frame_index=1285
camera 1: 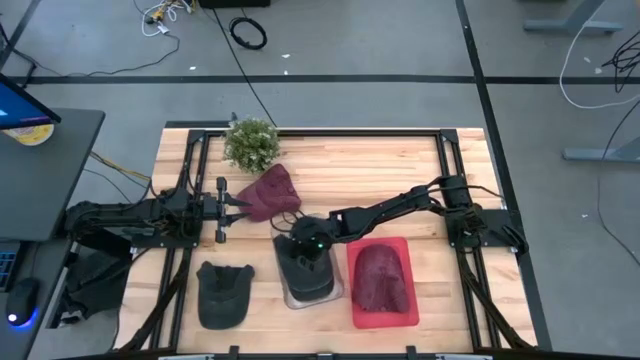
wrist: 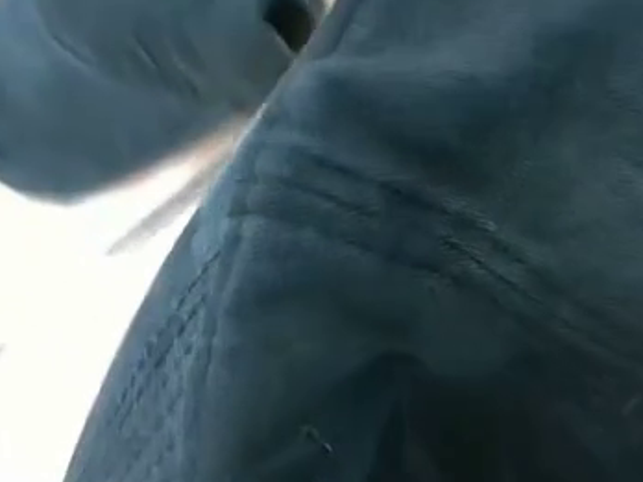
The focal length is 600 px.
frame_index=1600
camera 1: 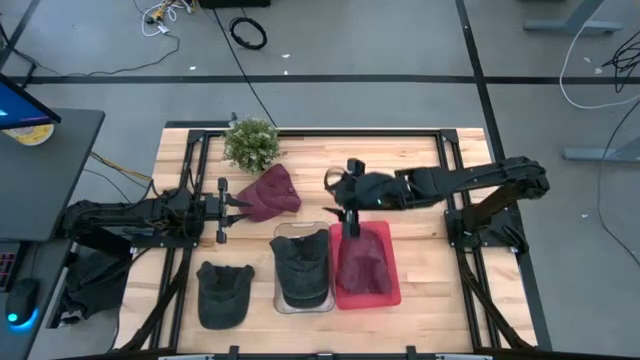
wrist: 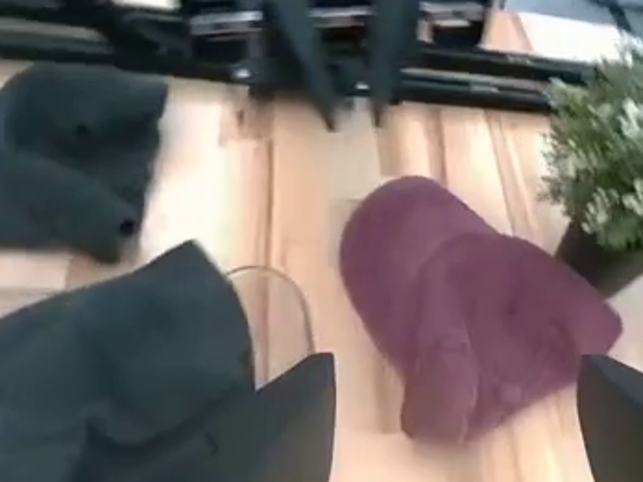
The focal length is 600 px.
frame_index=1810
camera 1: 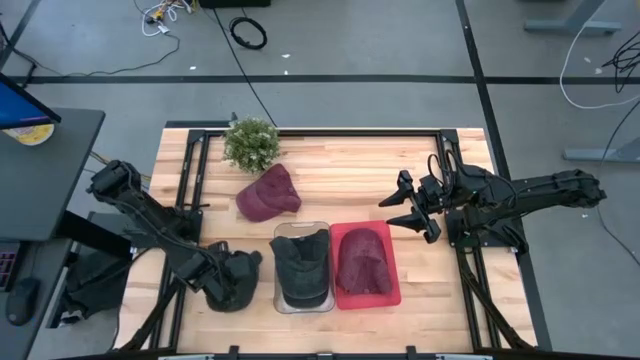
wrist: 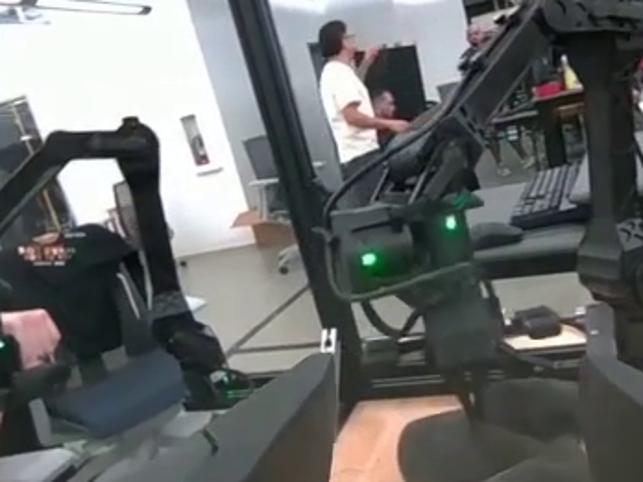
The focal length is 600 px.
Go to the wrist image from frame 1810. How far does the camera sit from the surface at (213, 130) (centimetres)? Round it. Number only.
564

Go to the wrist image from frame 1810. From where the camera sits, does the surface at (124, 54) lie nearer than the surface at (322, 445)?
No.

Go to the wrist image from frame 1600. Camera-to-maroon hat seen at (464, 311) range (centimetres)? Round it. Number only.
40

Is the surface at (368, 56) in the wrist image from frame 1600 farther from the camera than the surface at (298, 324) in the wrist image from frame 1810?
No.

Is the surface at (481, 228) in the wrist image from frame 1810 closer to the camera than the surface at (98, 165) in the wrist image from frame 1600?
No.

